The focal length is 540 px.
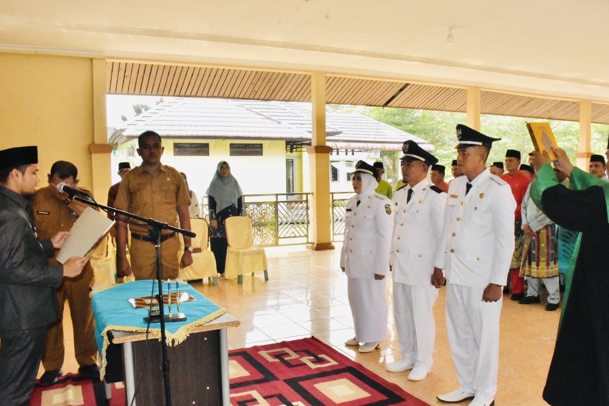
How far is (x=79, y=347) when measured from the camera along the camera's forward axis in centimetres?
423

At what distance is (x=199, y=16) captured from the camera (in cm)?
703

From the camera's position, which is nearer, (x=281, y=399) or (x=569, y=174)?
(x=569, y=174)

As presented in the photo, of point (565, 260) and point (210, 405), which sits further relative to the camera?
point (565, 260)

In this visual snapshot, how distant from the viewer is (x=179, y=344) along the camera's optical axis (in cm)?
280

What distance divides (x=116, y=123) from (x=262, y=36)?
65.3 feet

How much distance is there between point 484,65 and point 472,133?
760 cm

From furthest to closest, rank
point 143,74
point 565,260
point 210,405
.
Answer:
point 143,74 → point 565,260 → point 210,405

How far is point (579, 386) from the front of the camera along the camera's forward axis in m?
2.43

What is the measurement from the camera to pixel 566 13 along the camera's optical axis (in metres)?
6.97

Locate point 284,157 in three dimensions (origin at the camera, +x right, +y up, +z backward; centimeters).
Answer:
(-59, 139, -1647)

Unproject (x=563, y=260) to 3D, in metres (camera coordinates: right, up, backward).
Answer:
(3.06, -0.67, -6.28)

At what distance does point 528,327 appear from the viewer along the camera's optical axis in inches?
211

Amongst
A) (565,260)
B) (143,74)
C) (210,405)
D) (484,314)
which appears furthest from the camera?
(143,74)

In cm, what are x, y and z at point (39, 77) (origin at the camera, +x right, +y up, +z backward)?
(-411, 195, -845)

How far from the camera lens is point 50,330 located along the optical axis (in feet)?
13.5

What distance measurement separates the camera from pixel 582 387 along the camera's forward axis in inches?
95.2

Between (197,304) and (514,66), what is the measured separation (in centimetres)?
927

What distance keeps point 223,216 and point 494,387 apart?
19.4 feet

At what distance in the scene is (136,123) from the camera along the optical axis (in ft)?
44.7

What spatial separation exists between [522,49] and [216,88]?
562 cm

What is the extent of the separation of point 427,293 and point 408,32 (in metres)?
5.09
